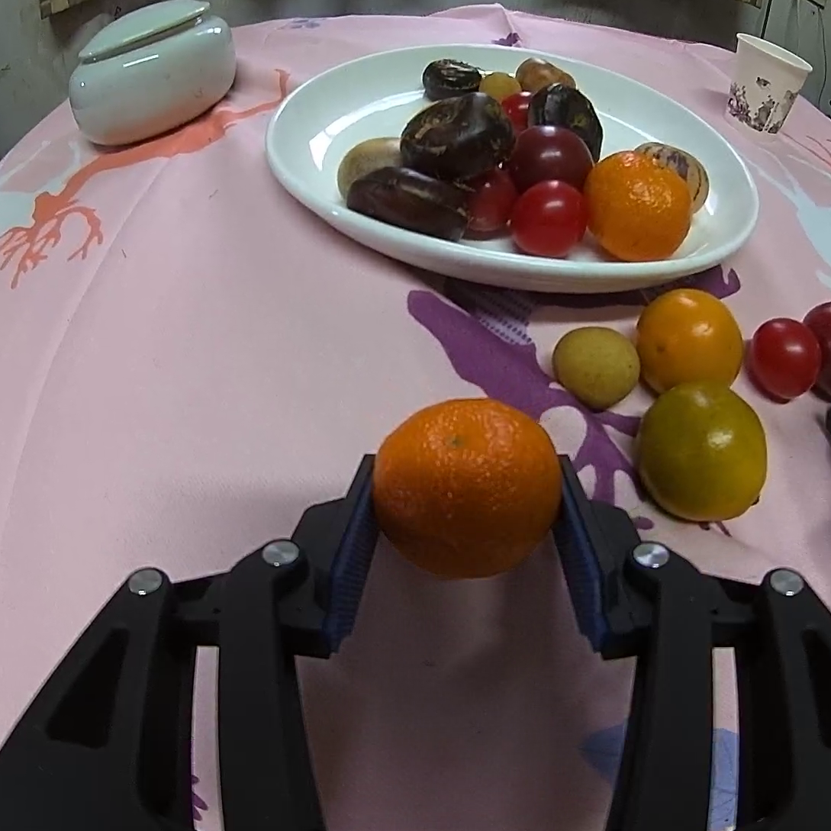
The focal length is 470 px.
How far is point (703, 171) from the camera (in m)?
0.192
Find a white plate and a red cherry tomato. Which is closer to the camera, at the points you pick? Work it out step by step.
White plate: pixel (368, 97), depth ≈ 26.0 cm
Red cherry tomato: pixel (550, 214), depth ≈ 16.8 cm
Compare the depths: 16.8 < 26.0
Closer: red cherry tomato
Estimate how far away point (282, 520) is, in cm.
11.9
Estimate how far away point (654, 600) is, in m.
0.068
